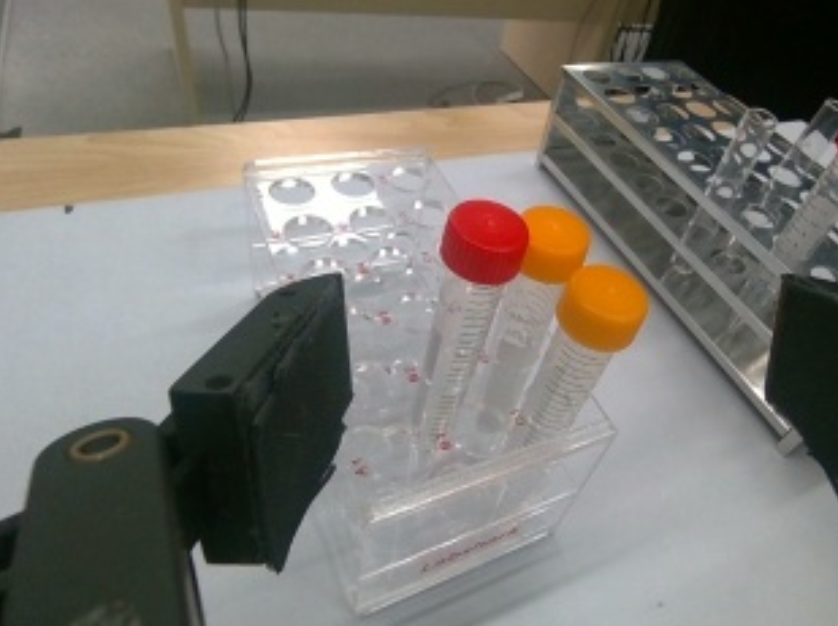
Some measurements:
**At what distance from the camera does the orange cap at (600, 313) appear?**
Roughly 13.9cm

**How wide is the orange cap at (600, 313), so I know how far to open the claw?**
Roughly 1.9cm

